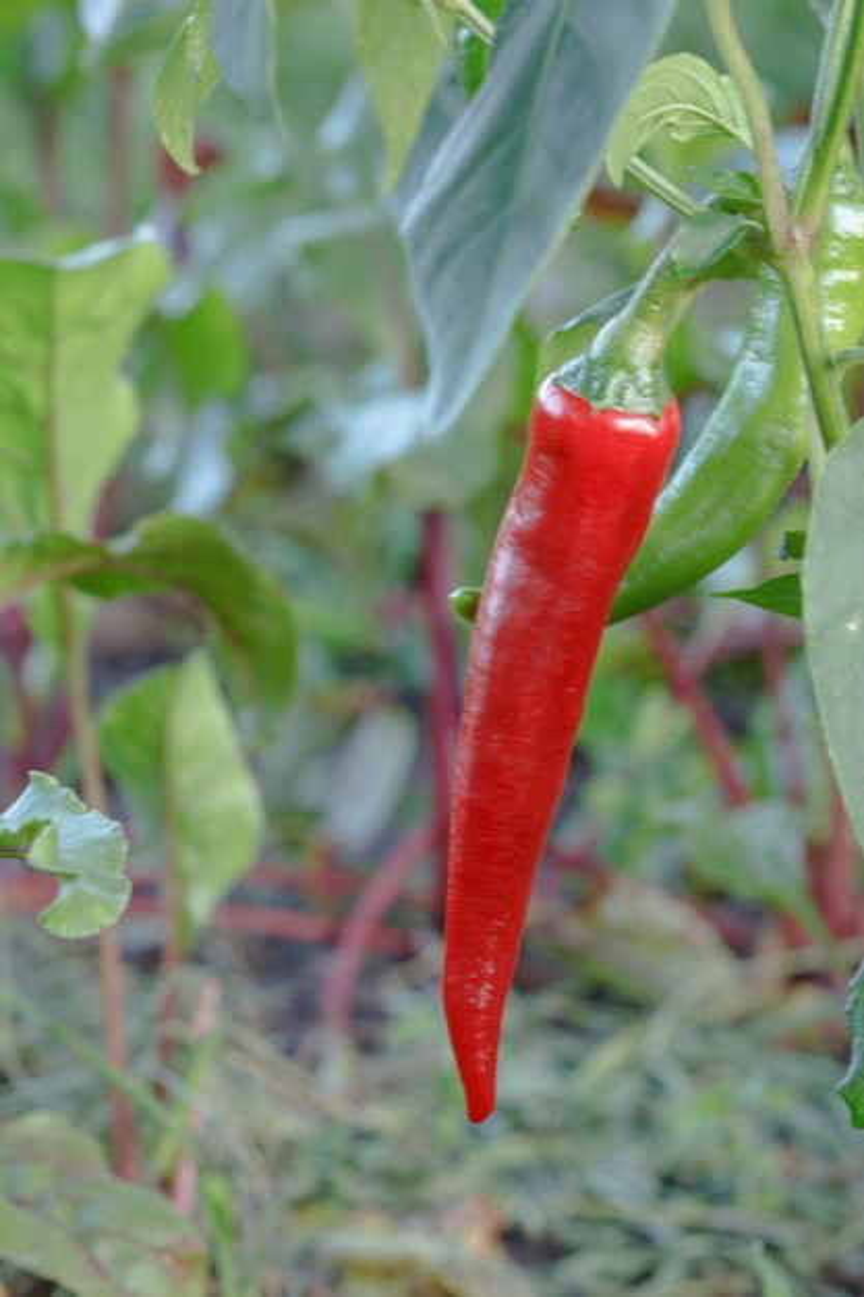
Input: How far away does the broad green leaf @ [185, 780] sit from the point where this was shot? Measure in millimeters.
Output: 611
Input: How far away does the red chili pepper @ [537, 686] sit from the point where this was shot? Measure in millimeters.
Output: 395
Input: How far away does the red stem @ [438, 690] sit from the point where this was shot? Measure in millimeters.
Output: 774
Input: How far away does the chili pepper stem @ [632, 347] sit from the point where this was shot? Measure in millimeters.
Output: 386
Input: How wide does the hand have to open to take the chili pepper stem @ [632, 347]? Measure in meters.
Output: 0.011
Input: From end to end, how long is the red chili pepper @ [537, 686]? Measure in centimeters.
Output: 12.4
